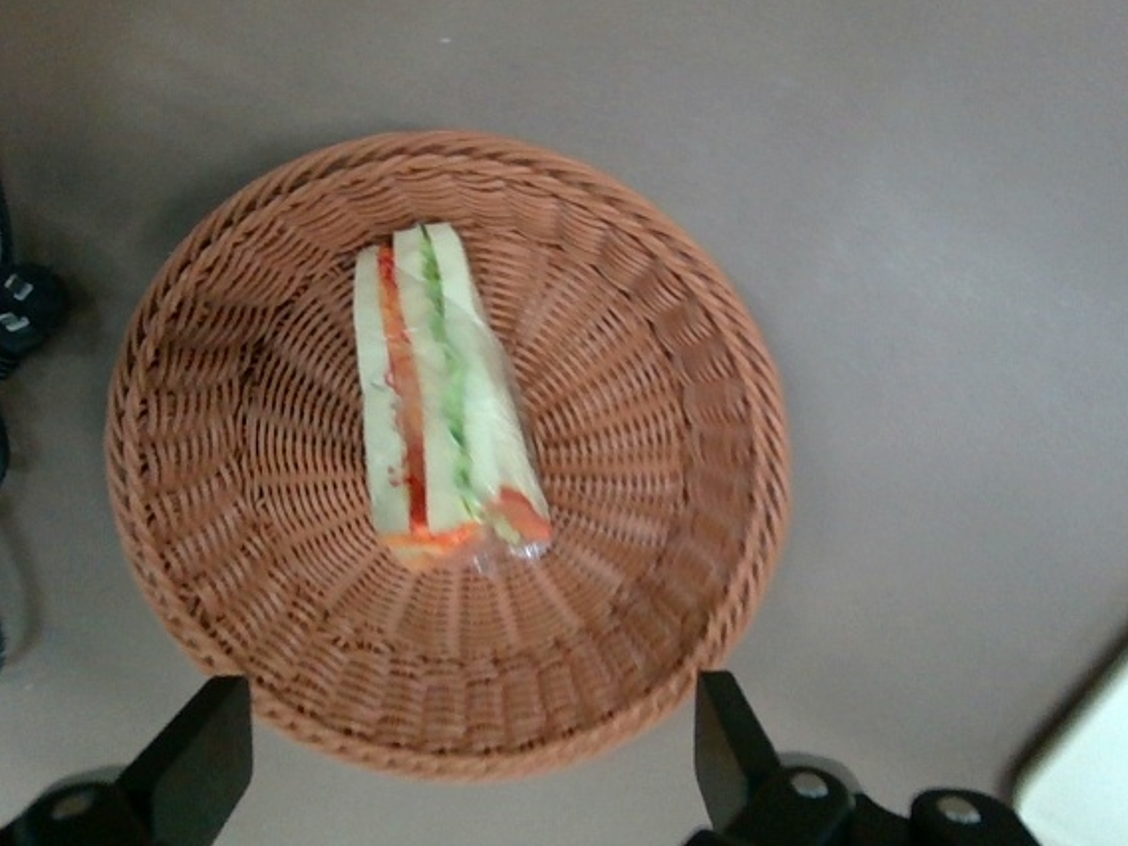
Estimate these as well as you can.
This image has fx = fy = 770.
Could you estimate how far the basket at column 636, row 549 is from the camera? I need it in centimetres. 37.9 centimetres
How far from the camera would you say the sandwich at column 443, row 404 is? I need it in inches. 10.8 inches
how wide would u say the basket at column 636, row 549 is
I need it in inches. 11.4 inches
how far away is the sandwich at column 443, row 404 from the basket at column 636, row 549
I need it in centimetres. 14.9 centimetres
